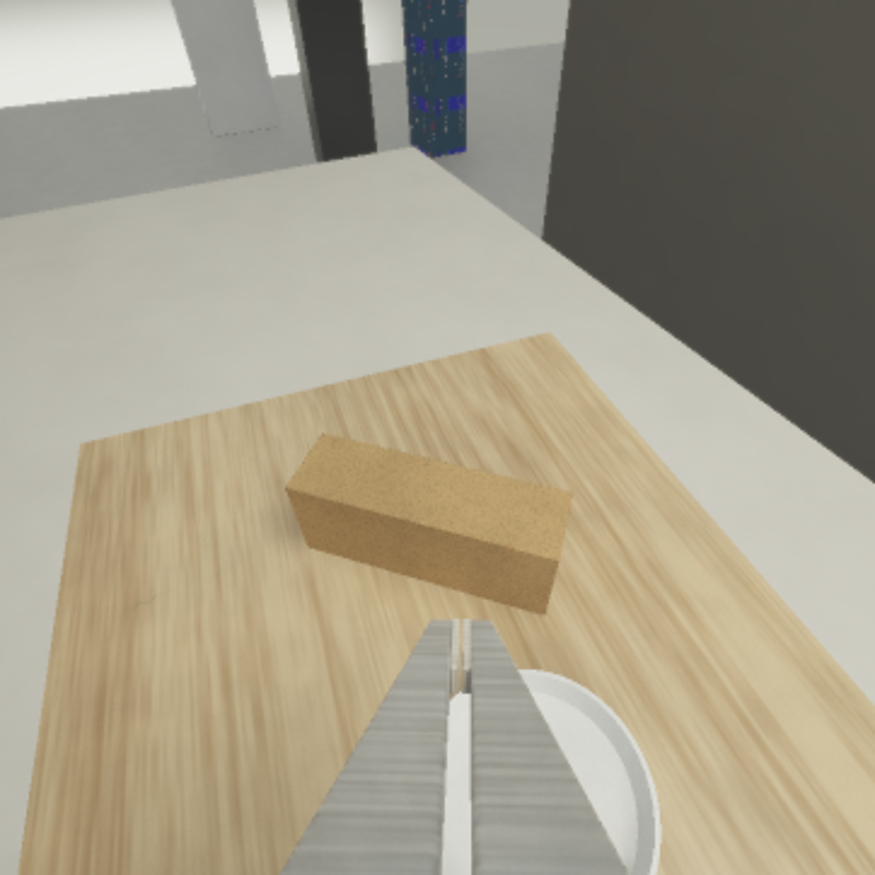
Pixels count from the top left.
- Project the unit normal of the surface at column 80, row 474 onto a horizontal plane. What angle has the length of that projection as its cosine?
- 89°.
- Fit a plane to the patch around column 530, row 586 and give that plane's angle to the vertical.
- 0°.
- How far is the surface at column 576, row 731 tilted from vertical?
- 89°.
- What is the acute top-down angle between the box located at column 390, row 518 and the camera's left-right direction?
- 19°.
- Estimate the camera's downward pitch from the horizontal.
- 46°.
